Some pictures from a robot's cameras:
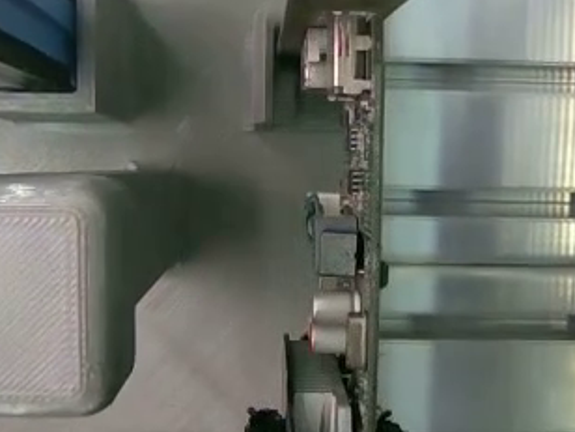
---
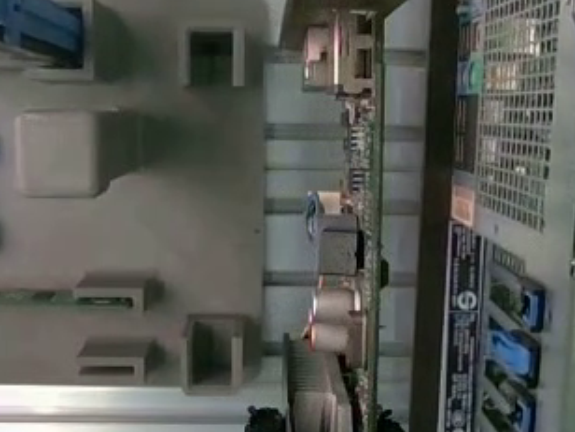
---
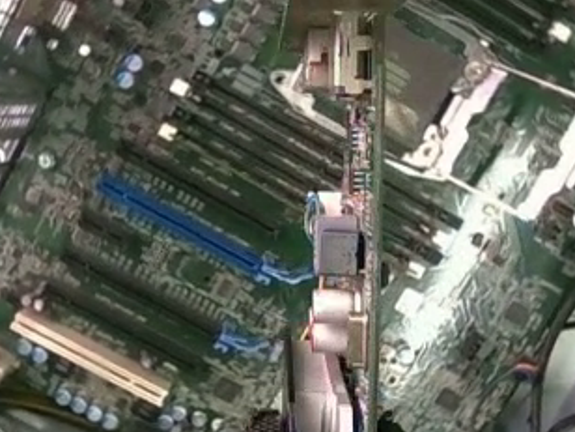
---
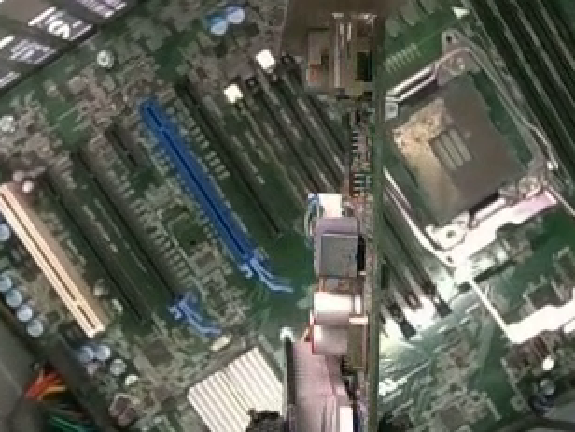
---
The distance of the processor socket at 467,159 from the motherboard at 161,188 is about 15 cm.
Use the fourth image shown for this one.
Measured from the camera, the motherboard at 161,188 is 37 cm away.
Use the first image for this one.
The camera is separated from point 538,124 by 23 cm.
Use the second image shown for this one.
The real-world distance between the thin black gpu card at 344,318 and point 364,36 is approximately 5 cm.
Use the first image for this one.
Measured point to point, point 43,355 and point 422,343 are 17 cm apart.
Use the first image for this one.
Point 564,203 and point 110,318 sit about 18 cm from each other.
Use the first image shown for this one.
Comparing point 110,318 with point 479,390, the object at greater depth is point 479,390.
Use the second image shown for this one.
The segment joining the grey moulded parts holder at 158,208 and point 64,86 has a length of 8 cm.
